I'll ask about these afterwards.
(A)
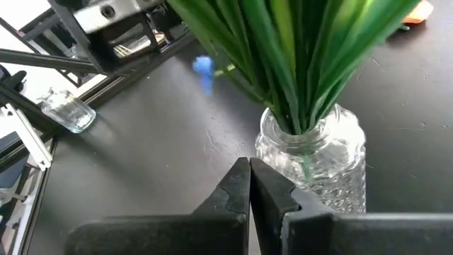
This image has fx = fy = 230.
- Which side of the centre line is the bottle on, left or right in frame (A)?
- Left
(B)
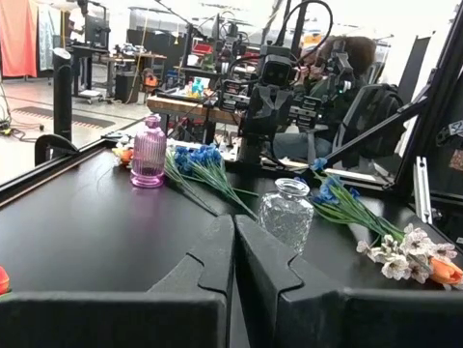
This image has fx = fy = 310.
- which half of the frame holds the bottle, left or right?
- Left
